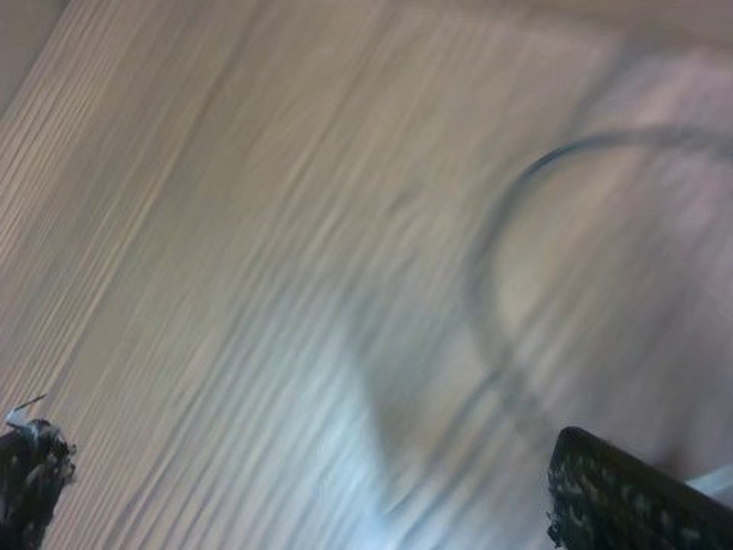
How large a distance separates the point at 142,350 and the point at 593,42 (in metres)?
0.294

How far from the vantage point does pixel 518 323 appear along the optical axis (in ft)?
0.785

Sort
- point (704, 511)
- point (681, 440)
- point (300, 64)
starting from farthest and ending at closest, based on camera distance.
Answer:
1. point (300, 64)
2. point (681, 440)
3. point (704, 511)

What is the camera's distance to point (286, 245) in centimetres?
27.4

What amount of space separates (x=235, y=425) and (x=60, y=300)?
0.149 m

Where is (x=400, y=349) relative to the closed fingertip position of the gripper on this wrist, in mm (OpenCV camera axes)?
(27, 2, 153)

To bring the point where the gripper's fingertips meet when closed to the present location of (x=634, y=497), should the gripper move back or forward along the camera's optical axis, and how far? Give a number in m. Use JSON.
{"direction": "back", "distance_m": 0.017}

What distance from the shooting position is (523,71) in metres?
0.266

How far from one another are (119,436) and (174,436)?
1.44 inches

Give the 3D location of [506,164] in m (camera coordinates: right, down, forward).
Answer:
(0.069, -0.056, 0.257)

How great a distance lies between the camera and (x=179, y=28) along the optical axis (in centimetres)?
32.7

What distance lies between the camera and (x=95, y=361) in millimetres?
284

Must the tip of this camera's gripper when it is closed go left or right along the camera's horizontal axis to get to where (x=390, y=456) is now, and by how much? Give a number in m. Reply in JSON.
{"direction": "right", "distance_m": 0.021}

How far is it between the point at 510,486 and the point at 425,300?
91mm

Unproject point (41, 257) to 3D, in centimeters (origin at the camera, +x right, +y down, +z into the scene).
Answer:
(-21.8, -1.2, 31.0)

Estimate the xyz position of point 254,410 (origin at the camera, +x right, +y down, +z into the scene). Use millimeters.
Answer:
(-60, 71, 257)

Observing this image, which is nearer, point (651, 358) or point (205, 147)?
point (651, 358)

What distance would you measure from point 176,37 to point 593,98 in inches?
10.33

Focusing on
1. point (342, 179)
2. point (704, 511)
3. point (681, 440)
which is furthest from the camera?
point (342, 179)

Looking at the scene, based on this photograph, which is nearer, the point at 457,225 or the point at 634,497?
the point at 634,497

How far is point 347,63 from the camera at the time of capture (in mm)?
291

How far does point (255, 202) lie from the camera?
28.4cm

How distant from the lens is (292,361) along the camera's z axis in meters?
0.258

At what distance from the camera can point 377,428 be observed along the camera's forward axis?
242mm

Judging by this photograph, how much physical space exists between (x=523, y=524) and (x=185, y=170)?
10.31 inches

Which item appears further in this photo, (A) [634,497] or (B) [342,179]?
(B) [342,179]

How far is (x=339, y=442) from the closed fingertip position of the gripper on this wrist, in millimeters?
157
